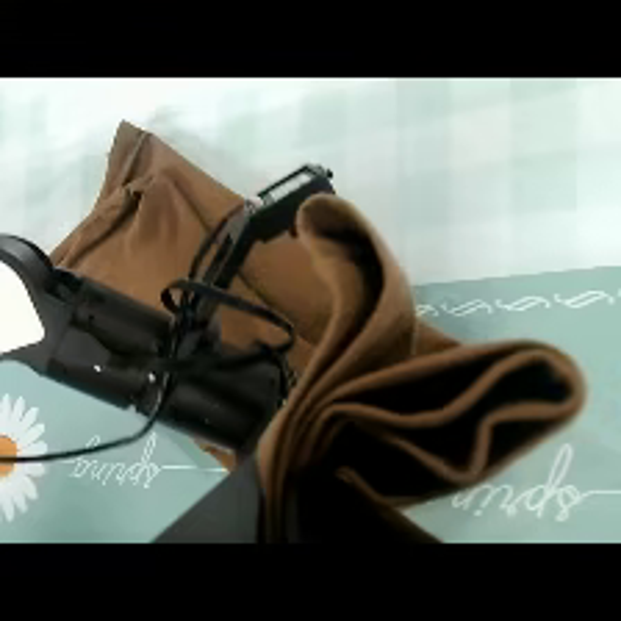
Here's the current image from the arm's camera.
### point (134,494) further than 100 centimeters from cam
no

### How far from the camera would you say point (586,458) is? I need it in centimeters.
37.9 centimeters

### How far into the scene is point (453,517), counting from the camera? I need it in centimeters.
41.3 centimeters

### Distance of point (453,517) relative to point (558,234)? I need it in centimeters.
19.3 centimeters

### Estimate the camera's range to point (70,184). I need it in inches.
24.9 inches

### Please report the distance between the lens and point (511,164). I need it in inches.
16.7 inches

